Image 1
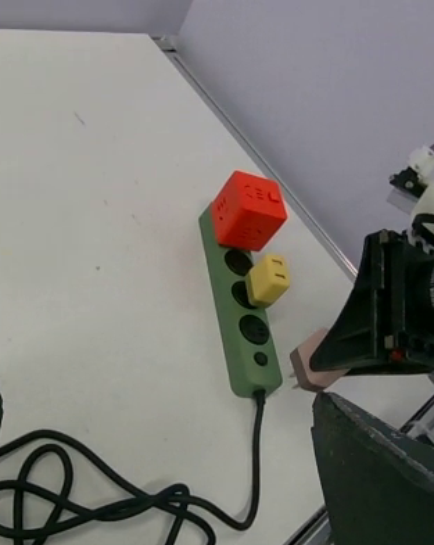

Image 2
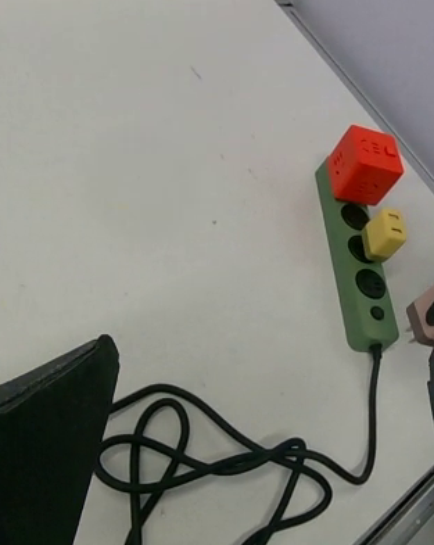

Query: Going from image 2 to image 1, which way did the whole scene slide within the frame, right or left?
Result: Left.
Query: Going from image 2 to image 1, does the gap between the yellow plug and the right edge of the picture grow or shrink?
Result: Grow.
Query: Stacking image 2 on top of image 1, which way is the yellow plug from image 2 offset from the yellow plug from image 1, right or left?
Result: Right.
